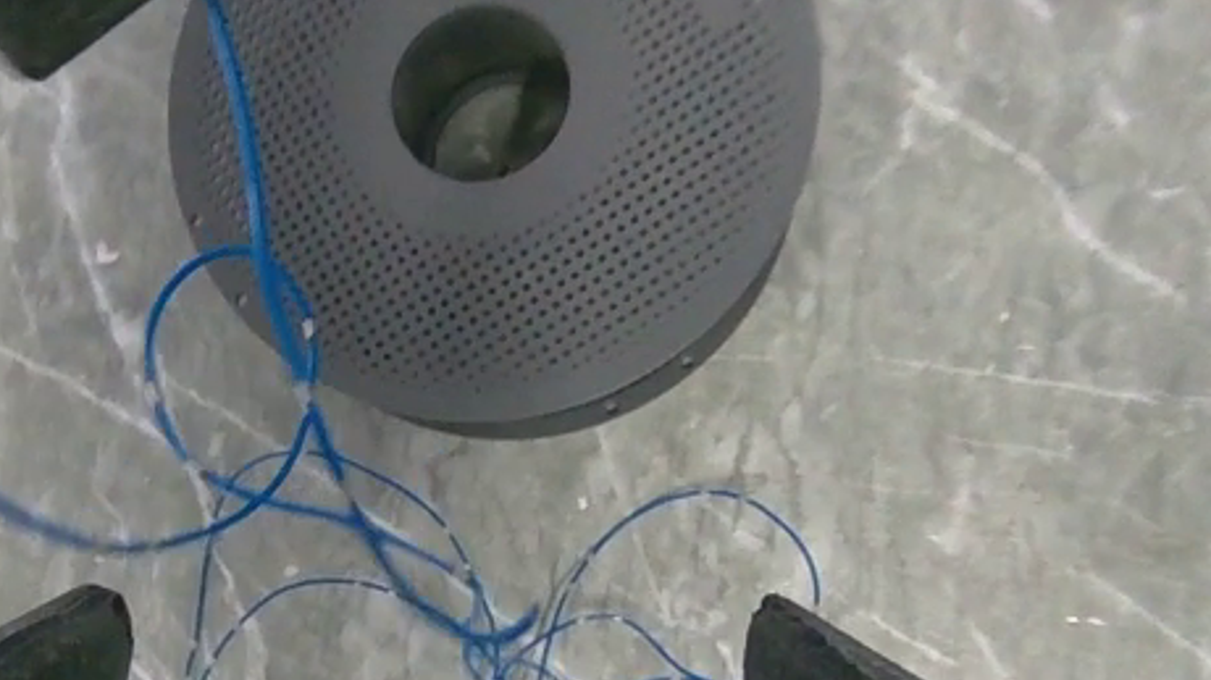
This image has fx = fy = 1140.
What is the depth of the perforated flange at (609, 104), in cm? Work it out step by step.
Physical size ≈ 16.7 cm
Edges: (270, 181), (818, 57)
Size in the image = √((818 - 270)² + (181 - 57)²) = 562 px
Depth = focal length × physical size / size in the image = 1140 × 16.7 / 562 = 33.9 cm
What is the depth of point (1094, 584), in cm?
36.6
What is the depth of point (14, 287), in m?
0.439
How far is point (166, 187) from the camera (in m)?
0.430
